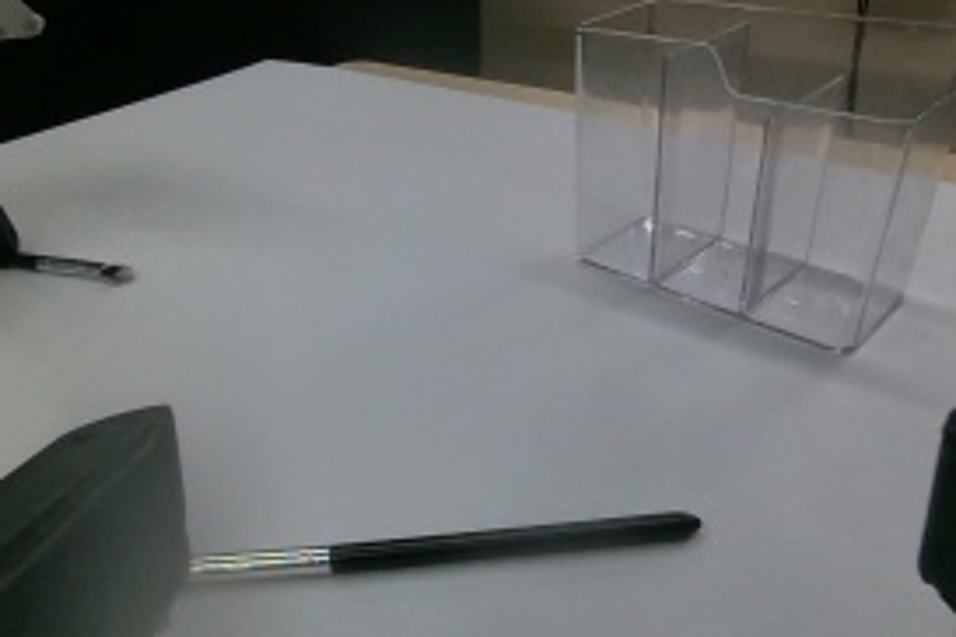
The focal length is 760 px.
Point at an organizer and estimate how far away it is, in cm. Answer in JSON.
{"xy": [768, 113], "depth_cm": 25.0}
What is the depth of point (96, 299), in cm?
35.1
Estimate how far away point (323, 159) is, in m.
0.48
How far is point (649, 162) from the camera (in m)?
0.29
